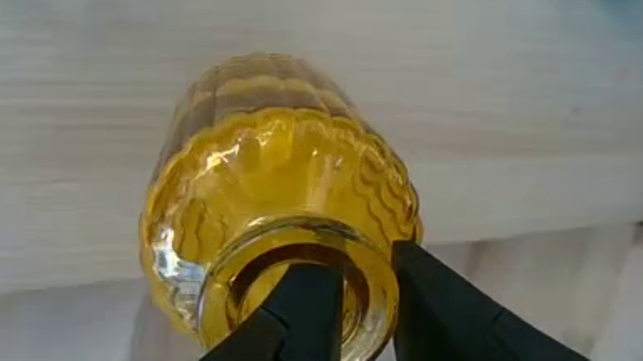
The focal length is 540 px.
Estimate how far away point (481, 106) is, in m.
0.272
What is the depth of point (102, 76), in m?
0.206
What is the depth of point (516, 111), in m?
0.281
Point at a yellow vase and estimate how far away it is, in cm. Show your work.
Location: (279, 189)
Edge pixels: (153, 173), (392, 245)
Size in the image = sqrt((392 - 153)^2 + (245 - 173)^2) = 250 px
True size ≈ 5.1 cm
Depth = focal length * true size / size in the image = 540 * 5.1 / 250 = 11.0 cm
